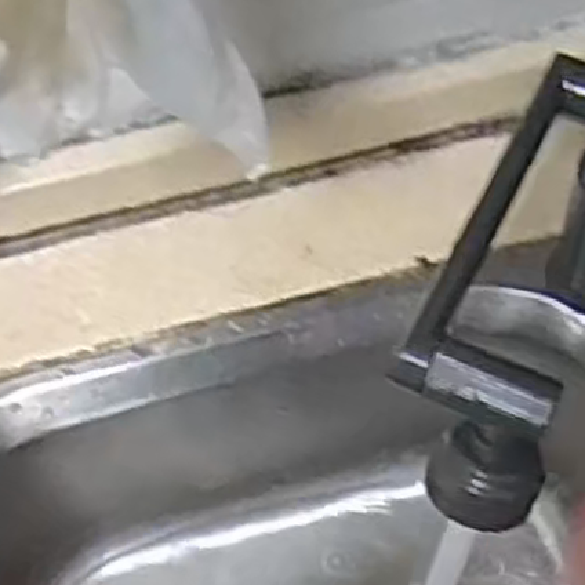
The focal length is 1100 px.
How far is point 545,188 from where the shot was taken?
0.69m

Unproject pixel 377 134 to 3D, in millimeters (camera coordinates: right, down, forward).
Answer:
(54, -97, 702)

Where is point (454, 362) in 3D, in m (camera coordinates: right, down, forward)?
(0.064, 0.028, 0.431)

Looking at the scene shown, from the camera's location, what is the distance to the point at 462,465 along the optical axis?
0.45 meters

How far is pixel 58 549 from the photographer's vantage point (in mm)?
774

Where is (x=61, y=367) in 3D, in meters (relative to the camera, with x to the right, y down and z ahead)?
(-0.137, 0.046, 0.659)

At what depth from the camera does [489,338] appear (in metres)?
0.65

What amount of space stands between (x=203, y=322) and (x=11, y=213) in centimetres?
14.1

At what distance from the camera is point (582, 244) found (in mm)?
600

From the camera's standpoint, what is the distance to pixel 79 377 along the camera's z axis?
660 mm

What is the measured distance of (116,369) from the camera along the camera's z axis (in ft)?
2.17

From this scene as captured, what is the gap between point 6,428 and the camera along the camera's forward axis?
0.65 m

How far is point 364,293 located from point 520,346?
100 mm

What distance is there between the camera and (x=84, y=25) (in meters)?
0.40

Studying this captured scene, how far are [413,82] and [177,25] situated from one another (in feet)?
1.04
